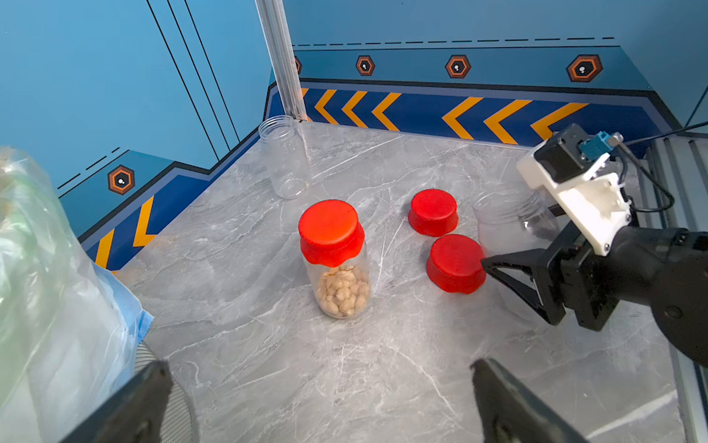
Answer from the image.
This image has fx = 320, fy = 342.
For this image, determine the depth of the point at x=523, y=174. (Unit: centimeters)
29.3
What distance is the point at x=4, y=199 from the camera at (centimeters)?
16.2
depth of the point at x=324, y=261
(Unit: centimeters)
33.3
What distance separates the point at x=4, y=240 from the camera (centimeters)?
13.9
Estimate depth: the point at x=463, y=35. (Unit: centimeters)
58.6
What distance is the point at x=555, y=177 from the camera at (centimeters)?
27.7
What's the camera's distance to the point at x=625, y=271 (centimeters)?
27.1
